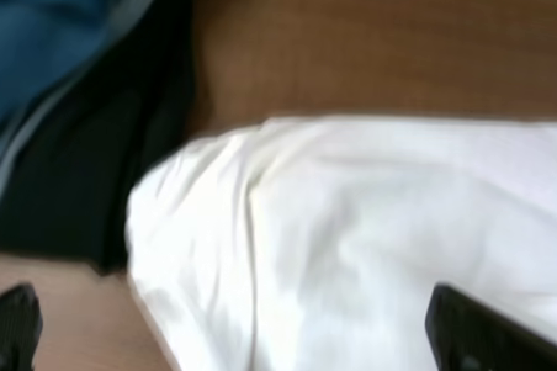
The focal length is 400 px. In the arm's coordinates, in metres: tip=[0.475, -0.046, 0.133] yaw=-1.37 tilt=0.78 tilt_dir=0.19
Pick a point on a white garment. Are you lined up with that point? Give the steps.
White garment: at (306, 218)
Where the gripper would land if lowered vertically: (232, 299)
Error right in the image ≈ 0.042 m
Error up in the image ≈ 0.045 m
Image right, in the arm's axes = (cos(yaw), sin(yaw)) = (cos(-1.37), sin(-1.37)) = (0.199, -0.980)
Image up, in the arm's axes = (-sin(yaw), cos(yaw)) = (0.980, 0.199)
Move = error right × image right + error up × image up = 0.042 × (0.199, -0.980) + 0.045 × (0.980, 0.199) = (0.052, -0.032) m
Target = tip + move = (0.475, -0.046) + (0.052, -0.032) = (0.527, -0.078) m
Length of the move = √(0.052² + (-0.032)²) = 0.061 m
Lined up (within 0.02 m)? 0.061 ≥ 0.02, so no
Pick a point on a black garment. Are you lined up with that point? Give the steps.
Black garment: at (111, 130)
Where the gripper would land if lowered vertically: (232, 299)
Error right in the image ≈ -0.066 m
Error up in the image ≈ 0.087 m
Image right, in the arm's axes = (cos(yaw), sin(yaw)) = (cos(-1.37), sin(-1.37)) = (0.199, -0.980)
Image up, in the arm's axes = (-sin(yaw), cos(yaw)) = (0.980, 0.199)
Move = error right × image right + error up × image up = -0.066 × (0.199, -0.980) + 0.087 × (0.980, 0.199) = (0.072, 0.082) m
Target = tip + move = (0.475, -0.046) + (0.072, 0.082) = (0.547, 0.036) m
Length of the move = √(0.072² + 0.082²) = 0.109 m
Lined up (within 0.02 m)? 0.109 ≥ 0.02, so no
